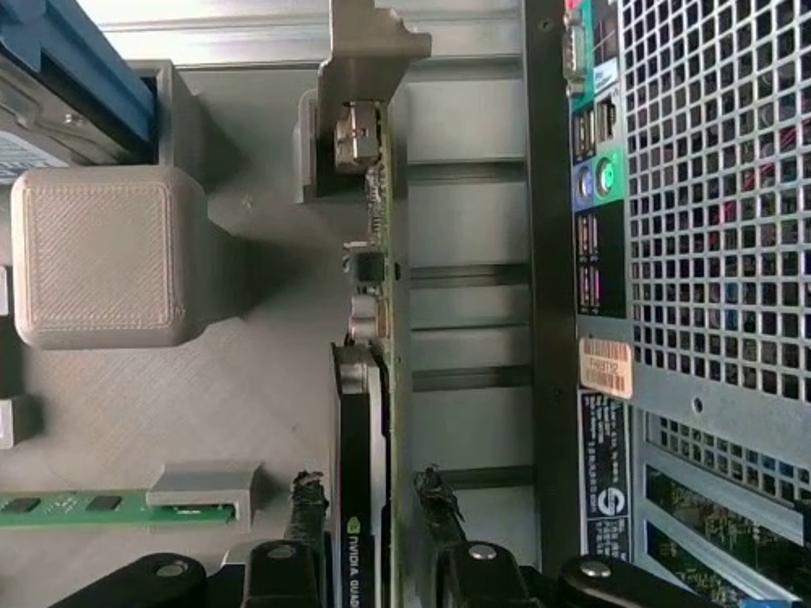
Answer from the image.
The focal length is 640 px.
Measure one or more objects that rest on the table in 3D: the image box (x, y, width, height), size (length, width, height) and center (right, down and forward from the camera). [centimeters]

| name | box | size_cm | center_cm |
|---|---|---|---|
| gray plastic holder | [146, 462, 115, 70] | [3.6, 1.6, 2.5] | [-7.0, 6.5, 22.2] |

